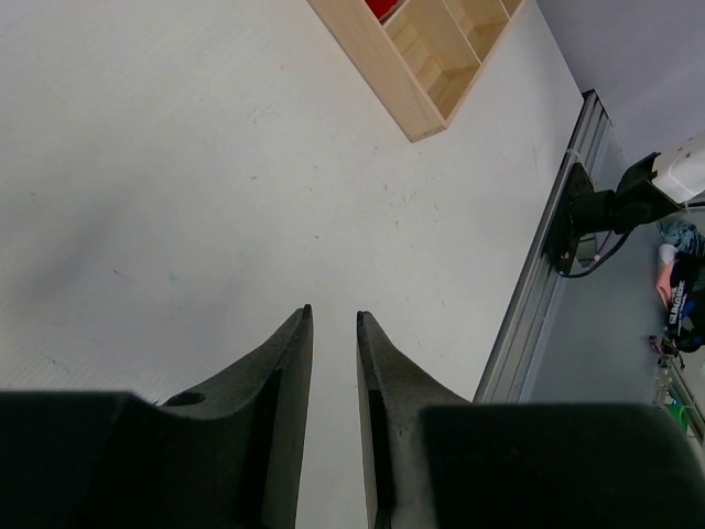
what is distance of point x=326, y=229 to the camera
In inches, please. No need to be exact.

16 inches

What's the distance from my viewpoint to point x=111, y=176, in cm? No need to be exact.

29 centimeters

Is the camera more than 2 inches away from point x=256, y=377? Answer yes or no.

yes

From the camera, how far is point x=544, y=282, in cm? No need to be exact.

63 centimeters

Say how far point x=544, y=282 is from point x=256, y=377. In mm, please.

624 millimeters

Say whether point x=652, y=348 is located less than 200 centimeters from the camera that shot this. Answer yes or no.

yes

